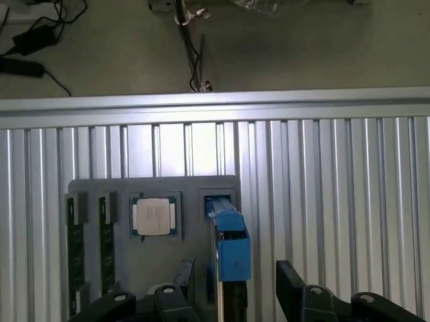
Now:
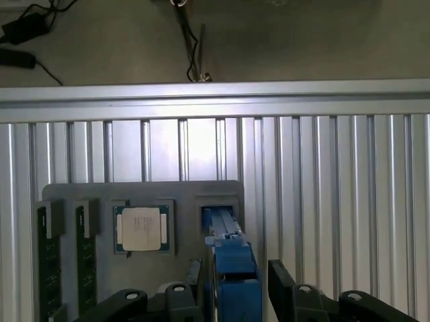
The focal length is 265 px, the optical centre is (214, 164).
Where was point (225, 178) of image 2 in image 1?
[224, 173]
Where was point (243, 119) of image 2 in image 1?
[240, 123]
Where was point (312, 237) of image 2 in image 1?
[300, 224]
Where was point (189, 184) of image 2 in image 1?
[194, 178]
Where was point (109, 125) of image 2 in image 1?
[125, 129]
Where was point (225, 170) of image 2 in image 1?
[224, 167]
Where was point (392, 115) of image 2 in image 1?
[366, 118]
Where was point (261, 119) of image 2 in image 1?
[254, 123]
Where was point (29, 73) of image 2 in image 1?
[38, 81]
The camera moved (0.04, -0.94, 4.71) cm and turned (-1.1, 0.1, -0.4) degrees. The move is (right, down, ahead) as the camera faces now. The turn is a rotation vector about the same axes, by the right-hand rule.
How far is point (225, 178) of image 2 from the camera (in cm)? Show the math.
Same point in image 1: (224, 173)
Lens distortion: small
Corrected for the turn = (224, 173) rotated by (1.1, -0.1, 0.4) degrees = (223, 168)
Shift in y = 168 - 178 = -10 px
Pixels from centre = 168 - 164 = 4 px
Depth = (focal length × move down - pixels from centre × move ahead) / shift = (265 × (-0.94) - 4 × 4.71) / (-10) = (-249.1 - 18.84) / (-10) = -267.94 / (-10) = 26.8 cm
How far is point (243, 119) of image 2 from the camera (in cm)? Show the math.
Same point in image 1: (240, 123)
Lens distortion: small
Corrected for the turn = (240, 123) rotated by (1.1, -0.1, 0.4) degrees = (240, 118)
Shift in x = 240 - 243 = -3 px, too small to triangulate
Depth by eye ≈ 27.8 cm
